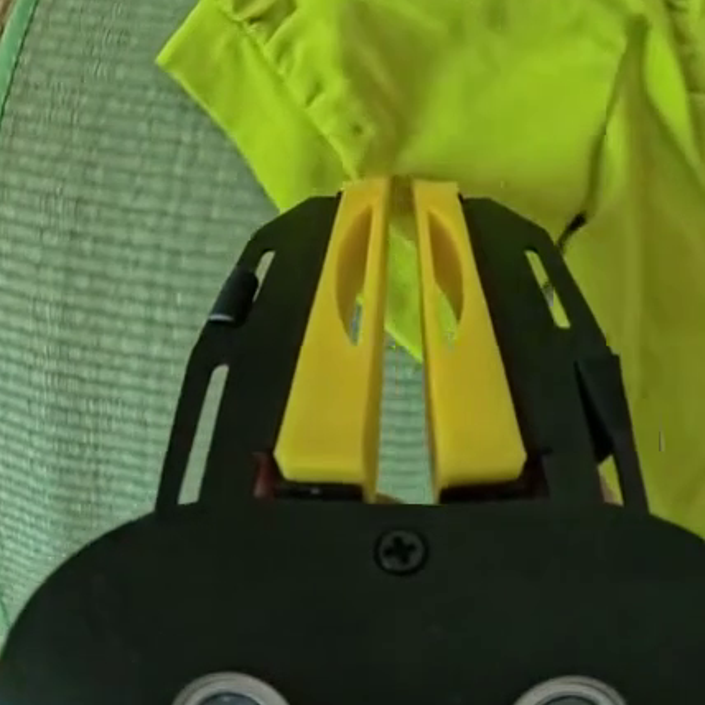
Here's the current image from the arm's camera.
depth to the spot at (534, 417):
7.3 centimeters.
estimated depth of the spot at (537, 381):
7.7 centimeters.
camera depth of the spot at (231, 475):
7.2 centimeters.
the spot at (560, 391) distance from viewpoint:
7.5 centimeters.
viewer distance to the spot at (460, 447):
7.1 centimeters.
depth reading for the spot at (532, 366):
7.8 centimeters.
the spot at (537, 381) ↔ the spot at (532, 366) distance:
0.3 centimeters.
